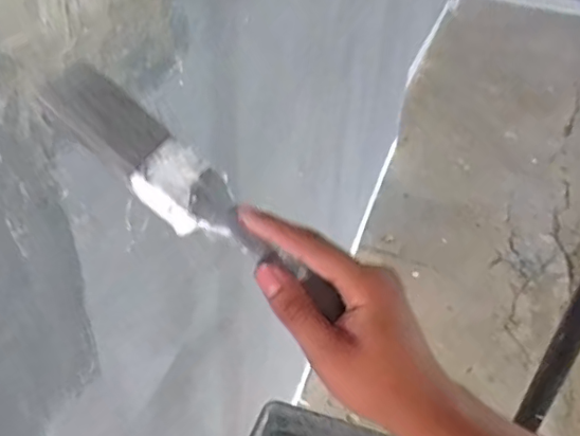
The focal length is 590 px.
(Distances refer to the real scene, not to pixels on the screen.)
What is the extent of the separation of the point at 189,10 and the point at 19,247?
0.28 metres

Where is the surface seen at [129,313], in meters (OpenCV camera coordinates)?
(-0.159, 0.095, 0.585)

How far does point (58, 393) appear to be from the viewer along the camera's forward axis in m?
0.49

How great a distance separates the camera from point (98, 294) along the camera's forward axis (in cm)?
51.8

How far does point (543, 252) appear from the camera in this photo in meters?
2.42

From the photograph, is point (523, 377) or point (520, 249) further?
point (520, 249)

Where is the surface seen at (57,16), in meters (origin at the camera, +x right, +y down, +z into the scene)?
(-0.153, -0.133, 0.389)

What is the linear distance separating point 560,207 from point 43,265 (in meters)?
2.61

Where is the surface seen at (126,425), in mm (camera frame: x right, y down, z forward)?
(-178, 226, 642)

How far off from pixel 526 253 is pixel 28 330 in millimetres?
2281

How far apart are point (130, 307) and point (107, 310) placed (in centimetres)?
4.8

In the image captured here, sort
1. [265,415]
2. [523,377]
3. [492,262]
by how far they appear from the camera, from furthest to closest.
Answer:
1. [492,262]
2. [523,377]
3. [265,415]

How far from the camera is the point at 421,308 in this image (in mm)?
2086

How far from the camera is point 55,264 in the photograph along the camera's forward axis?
446mm

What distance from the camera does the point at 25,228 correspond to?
0.40m

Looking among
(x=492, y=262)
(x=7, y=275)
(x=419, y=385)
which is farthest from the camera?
(x=492, y=262)

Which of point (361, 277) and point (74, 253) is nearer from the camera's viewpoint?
point (361, 277)

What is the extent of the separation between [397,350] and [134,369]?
393 mm

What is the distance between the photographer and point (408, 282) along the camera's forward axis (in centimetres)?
222.8

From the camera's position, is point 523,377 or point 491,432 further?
point 523,377

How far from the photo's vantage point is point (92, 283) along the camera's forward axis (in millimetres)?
504

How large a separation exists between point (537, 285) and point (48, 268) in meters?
2.17

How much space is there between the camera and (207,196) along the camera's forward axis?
1.129 feet
